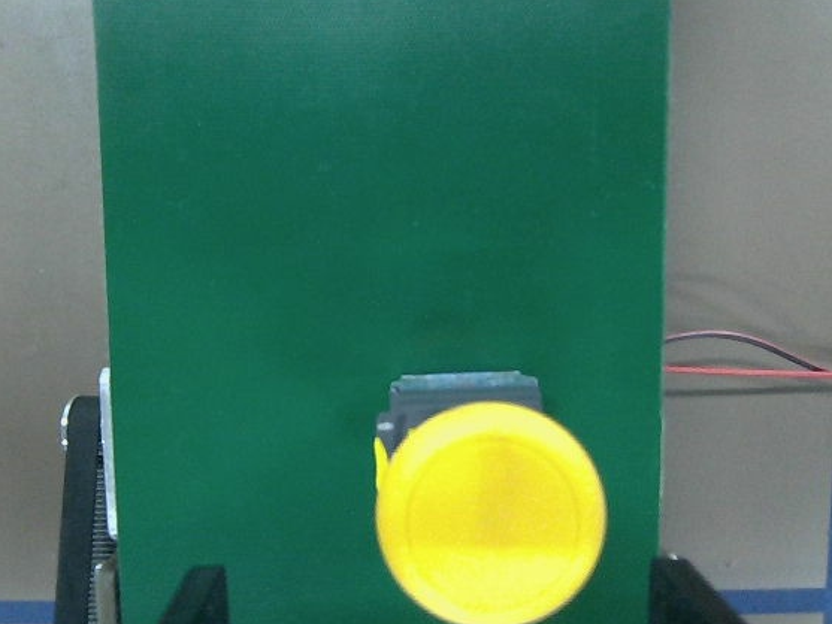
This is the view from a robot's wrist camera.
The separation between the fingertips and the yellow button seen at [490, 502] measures 3.5 centimeters.
